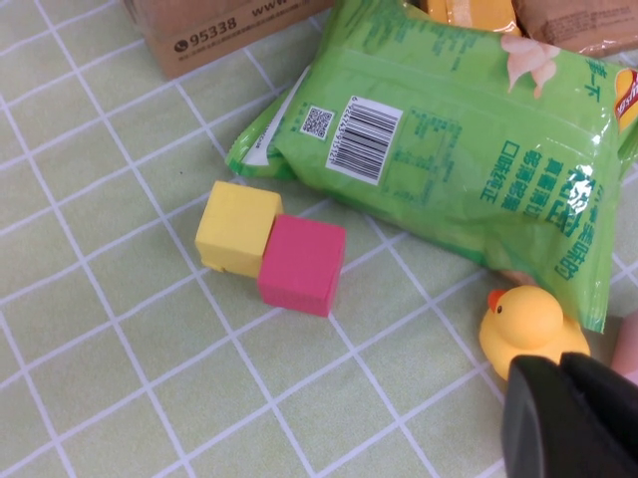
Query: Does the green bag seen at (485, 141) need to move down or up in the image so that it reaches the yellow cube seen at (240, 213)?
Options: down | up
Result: down
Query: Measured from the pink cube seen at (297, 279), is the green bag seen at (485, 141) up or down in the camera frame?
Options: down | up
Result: up
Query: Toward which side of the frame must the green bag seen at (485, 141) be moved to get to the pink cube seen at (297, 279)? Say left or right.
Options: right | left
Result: left
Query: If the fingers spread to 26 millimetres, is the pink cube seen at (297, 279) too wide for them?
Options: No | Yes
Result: Yes
